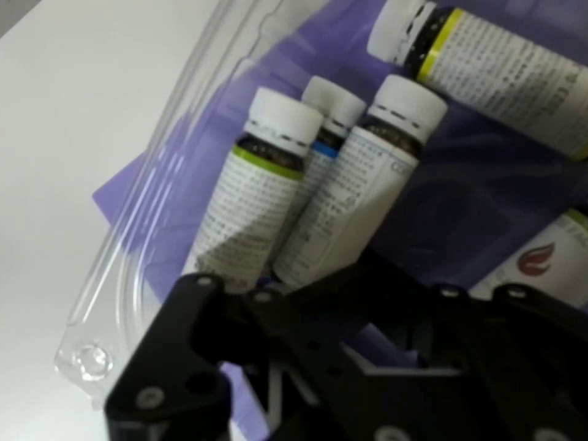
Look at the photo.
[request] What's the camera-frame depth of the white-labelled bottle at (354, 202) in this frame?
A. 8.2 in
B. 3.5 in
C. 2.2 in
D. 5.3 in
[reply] D.
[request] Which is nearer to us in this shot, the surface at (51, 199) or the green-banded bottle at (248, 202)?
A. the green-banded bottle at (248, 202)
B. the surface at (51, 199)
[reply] A.
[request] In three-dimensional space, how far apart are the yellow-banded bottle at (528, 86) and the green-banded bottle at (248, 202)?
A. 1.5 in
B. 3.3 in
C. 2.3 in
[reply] B.
